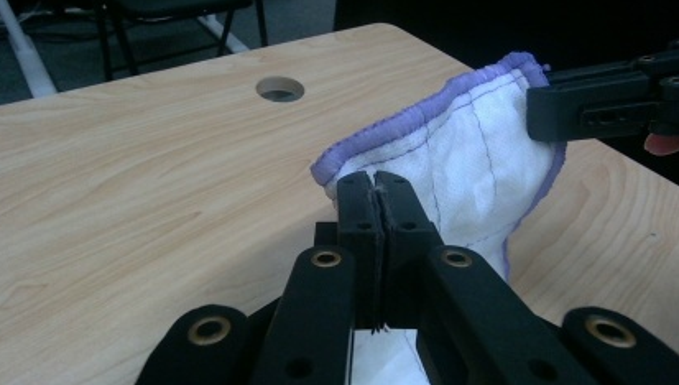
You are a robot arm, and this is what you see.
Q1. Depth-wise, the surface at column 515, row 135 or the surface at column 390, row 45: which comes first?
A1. the surface at column 515, row 135

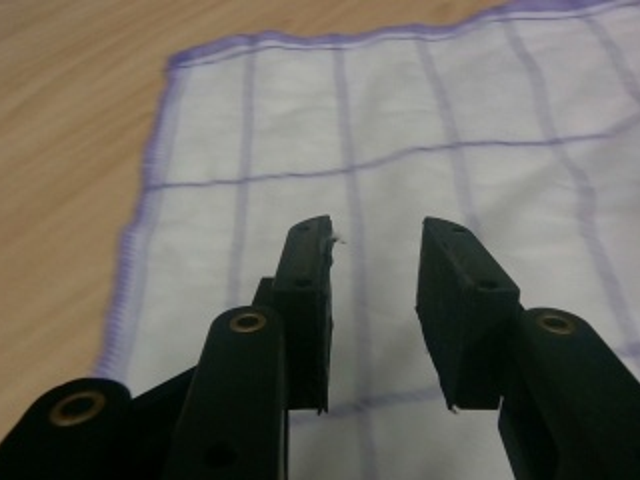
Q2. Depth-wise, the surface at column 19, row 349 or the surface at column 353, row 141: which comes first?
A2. the surface at column 19, row 349

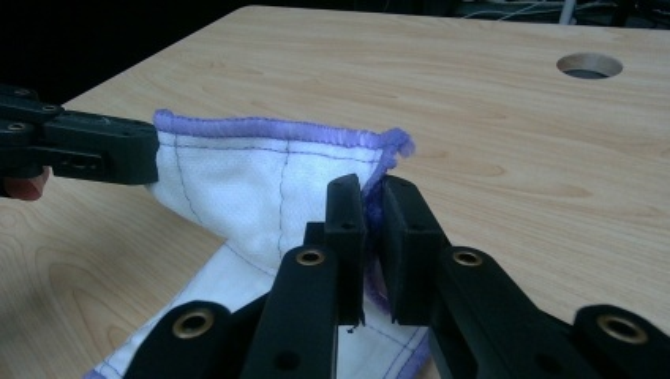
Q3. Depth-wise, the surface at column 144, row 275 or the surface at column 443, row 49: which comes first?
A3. the surface at column 144, row 275

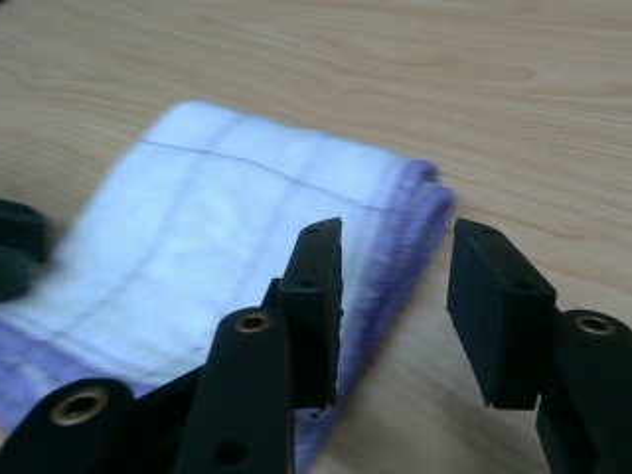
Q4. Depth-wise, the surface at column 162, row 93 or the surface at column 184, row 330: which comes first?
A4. the surface at column 184, row 330

